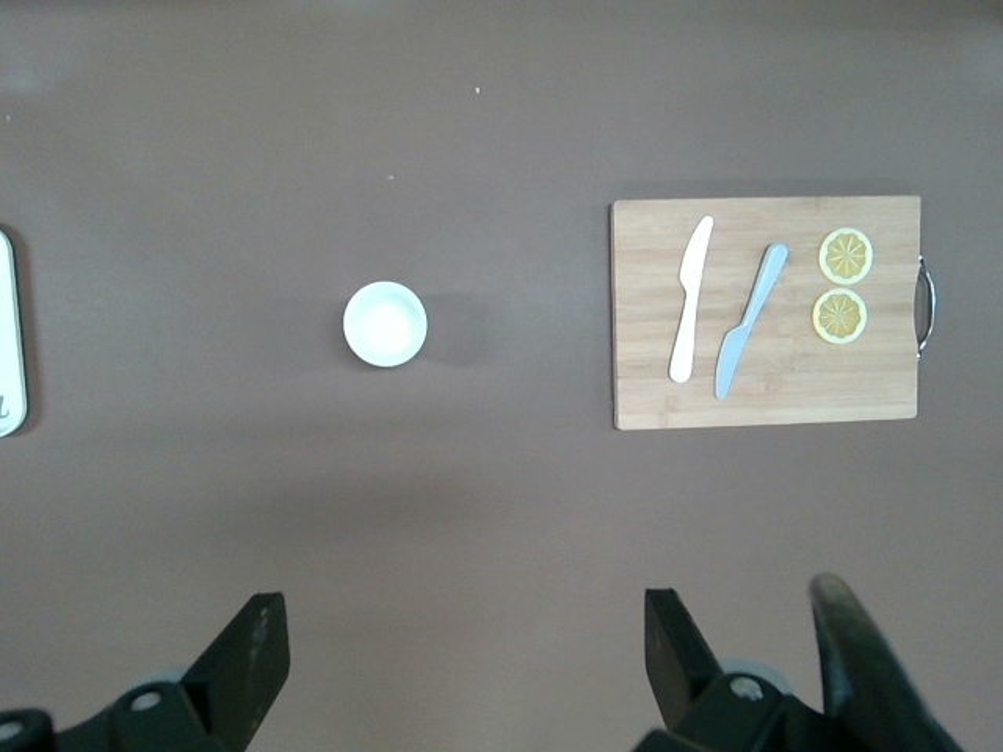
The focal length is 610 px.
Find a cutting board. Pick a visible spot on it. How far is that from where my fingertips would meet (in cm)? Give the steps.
Where the fingertips would meet: at (465, 599), depth ≈ 16.4 cm
Cutting board: at (795, 376), depth ≈ 65.3 cm
Forward = object depth − fingertip depth = 65.3 − 16.4 = 48.9 cm
Right of the fingertips ≈ 32.4 cm
Down from the fingertips ≈ -6.2 cm
Distance = √(forward² + right² + down²) = √(48.9² + 32.4² + (-6.2)²) = 59.0 cm
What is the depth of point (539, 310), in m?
0.639
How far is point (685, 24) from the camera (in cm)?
62.2
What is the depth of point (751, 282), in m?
0.642
